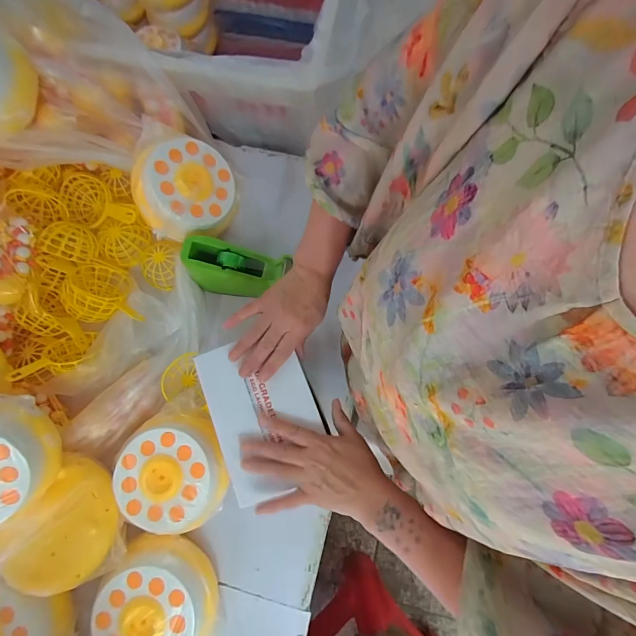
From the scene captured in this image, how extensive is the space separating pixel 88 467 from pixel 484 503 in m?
0.563

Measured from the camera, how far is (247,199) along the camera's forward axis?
2.386 ft

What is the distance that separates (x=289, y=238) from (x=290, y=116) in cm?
24.9

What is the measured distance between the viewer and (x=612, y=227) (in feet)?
0.568

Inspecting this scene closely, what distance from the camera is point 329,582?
47.61 inches

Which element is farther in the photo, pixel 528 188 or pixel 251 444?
pixel 251 444

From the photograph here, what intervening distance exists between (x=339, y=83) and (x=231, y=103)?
0.219 m

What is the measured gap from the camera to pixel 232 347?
457 millimetres

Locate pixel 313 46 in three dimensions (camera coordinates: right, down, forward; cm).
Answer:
(-1.3, -49.8, 67.9)

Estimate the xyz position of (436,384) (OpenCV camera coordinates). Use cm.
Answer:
(7.6, 4.4, 24.4)

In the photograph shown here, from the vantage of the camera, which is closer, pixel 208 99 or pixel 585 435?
pixel 585 435

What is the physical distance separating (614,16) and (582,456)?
7.71 inches

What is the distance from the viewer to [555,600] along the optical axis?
0.952 feet

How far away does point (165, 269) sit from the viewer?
65.1 centimetres

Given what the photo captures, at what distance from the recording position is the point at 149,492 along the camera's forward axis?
51.3 centimetres

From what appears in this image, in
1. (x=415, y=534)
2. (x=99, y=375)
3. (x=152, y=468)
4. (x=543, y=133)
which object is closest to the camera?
(x=543, y=133)

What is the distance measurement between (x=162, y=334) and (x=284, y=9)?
3.915 ft

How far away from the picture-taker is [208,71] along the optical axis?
2.183ft

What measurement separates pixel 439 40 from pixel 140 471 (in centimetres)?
61.3

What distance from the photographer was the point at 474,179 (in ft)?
0.730

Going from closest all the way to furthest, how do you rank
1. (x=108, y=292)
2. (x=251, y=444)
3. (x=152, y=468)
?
(x=251, y=444) < (x=152, y=468) < (x=108, y=292)

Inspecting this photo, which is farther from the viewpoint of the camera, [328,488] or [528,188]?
[328,488]

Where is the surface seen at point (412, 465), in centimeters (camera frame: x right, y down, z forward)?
(7.7, 12.4, 30.7)
